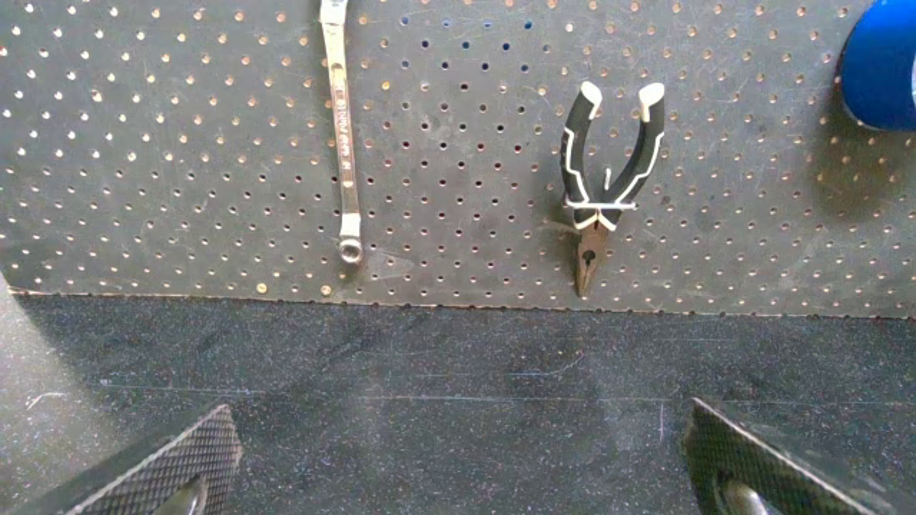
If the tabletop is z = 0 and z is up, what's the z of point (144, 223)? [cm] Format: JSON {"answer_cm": 6.6}
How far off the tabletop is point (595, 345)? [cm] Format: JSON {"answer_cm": 0.0}
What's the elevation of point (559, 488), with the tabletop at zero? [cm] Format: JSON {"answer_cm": 0.0}
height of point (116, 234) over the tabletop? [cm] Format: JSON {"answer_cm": 5.6}
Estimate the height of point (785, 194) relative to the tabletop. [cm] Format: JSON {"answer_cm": 10.2}
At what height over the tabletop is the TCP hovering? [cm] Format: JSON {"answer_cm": 14.9}
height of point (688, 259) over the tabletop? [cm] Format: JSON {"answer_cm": 4.8}
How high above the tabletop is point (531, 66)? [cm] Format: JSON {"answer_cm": 18.3}
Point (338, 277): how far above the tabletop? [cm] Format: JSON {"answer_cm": 2.4}
